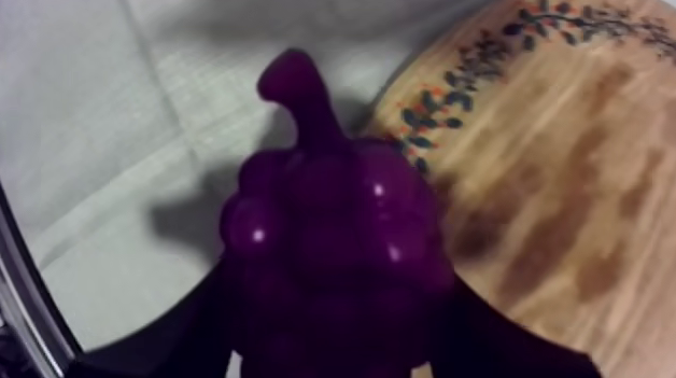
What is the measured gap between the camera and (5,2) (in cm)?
17.8

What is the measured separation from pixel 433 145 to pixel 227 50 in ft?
0.32

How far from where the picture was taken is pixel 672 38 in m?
0.15

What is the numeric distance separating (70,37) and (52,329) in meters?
0.17

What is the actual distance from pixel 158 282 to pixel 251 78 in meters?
0.11

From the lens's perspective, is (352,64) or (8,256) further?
(8,256)

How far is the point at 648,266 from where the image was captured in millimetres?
174

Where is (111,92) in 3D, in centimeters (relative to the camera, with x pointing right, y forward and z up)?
(-11.1, 18.0, 4.7)

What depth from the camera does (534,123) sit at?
16.8cm

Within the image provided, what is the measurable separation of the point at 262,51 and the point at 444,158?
9.1 cm

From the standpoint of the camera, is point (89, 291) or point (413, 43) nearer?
point (413, 43)

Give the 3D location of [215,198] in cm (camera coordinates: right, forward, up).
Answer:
(-5.5, 18.3, -0.4)

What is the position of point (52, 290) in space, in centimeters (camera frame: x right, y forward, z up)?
(-16.4, 19.5, -5.8)

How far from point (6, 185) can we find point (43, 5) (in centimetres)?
10.6

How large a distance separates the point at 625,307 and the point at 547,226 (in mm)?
72

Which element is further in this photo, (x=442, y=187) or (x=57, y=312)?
(x=57, y=312)

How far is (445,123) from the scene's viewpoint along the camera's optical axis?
0.17 metres

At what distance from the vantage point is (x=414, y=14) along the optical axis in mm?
168

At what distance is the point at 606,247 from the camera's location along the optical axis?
6.89 inches

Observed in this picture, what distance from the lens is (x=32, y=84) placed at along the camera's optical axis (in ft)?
0.60

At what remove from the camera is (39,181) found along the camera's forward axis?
188mm
